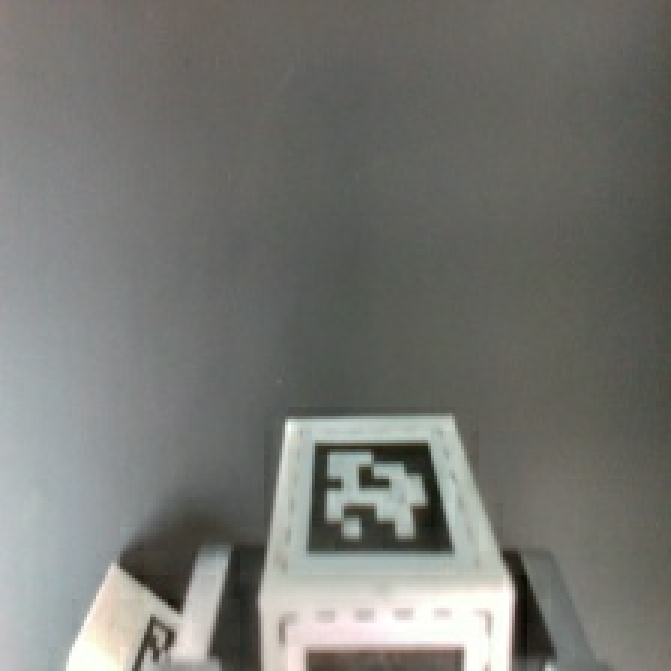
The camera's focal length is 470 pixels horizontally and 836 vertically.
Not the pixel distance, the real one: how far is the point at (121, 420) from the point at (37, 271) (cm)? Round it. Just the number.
4
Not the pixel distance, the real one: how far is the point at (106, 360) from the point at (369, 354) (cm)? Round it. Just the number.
10
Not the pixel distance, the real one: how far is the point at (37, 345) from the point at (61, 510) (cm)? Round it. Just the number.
4
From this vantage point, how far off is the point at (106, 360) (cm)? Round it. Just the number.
19
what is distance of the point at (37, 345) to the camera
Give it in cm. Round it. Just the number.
19
